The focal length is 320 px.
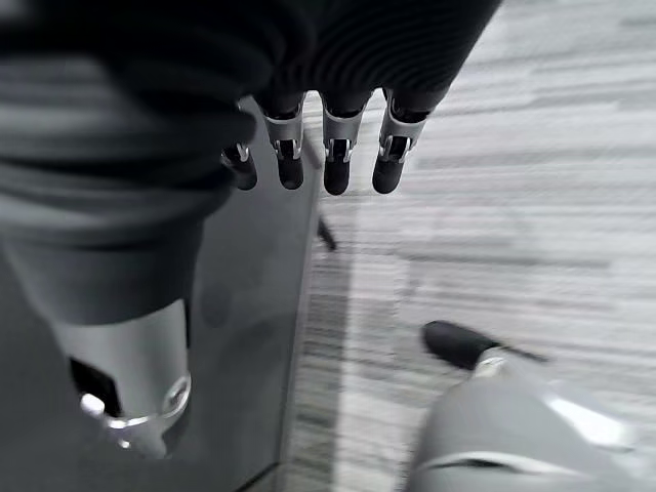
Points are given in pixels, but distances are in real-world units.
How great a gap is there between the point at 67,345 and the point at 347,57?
0.09 m

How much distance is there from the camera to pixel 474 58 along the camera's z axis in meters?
0.74

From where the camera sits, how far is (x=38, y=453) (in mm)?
154

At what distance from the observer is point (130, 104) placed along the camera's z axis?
0.161 ft

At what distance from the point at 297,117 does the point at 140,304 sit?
4.15 inches

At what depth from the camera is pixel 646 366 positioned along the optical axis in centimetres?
49.2

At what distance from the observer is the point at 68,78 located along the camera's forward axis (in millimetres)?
45

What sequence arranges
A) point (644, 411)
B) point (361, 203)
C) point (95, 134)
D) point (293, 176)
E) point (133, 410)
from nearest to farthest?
1. point (95, 134)
2. point (133, 410)
3. point (293, 176)
4. point (644, 411)
5. point (361, 203)

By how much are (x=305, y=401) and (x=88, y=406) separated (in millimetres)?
587

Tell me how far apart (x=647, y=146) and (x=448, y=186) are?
0.36 m

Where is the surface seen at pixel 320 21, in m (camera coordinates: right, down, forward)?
(0.001, -0.045, 0.061)

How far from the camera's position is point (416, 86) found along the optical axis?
0.281 feet

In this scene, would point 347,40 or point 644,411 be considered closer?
point 347,40

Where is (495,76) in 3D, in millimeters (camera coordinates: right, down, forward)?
(402, -410, 711)

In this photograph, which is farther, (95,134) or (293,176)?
(293,176)

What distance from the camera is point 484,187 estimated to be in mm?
644

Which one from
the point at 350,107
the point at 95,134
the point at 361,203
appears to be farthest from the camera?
the point at 361,203

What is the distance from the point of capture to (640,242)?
1.793 feet

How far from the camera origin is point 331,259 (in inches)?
27.01

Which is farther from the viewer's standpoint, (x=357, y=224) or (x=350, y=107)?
(x=357, y=224)

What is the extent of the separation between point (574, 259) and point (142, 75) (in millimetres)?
706

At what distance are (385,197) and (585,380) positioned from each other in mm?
465

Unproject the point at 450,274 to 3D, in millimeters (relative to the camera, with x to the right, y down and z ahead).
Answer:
(260, 23, 610)
